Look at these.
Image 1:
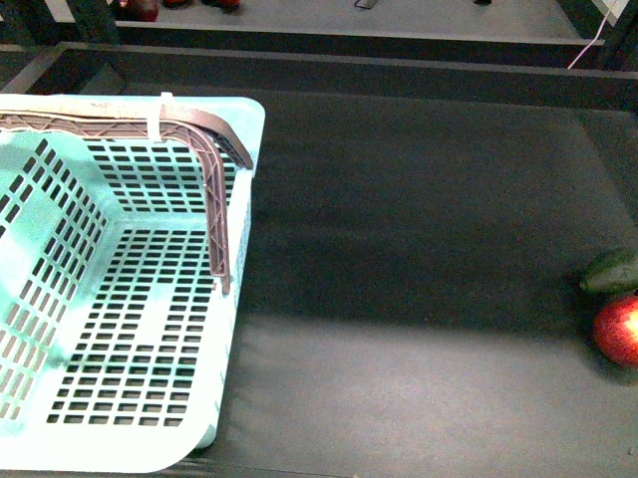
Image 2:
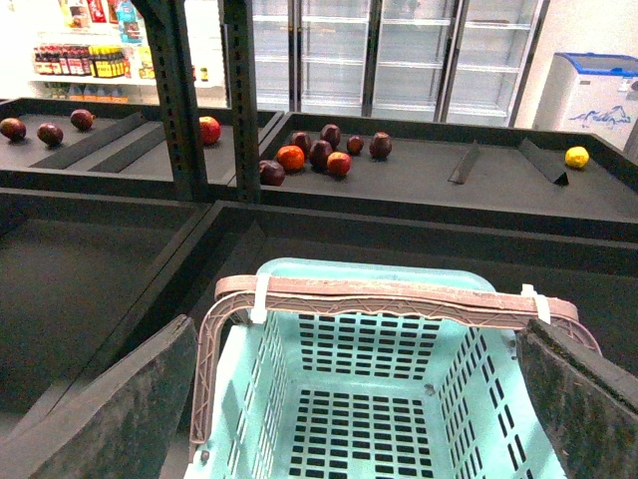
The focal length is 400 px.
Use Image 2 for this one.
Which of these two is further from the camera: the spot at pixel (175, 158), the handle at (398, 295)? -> The spot at pixel (175, 158).
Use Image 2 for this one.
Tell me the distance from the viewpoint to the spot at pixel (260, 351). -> 17.4 inches.
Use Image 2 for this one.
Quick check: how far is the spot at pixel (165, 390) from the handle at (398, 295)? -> 8.6 inches.
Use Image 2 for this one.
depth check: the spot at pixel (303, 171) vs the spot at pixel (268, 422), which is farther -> The spot at pixel (303, 171).
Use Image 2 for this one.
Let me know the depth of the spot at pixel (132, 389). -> 2.9 inches.
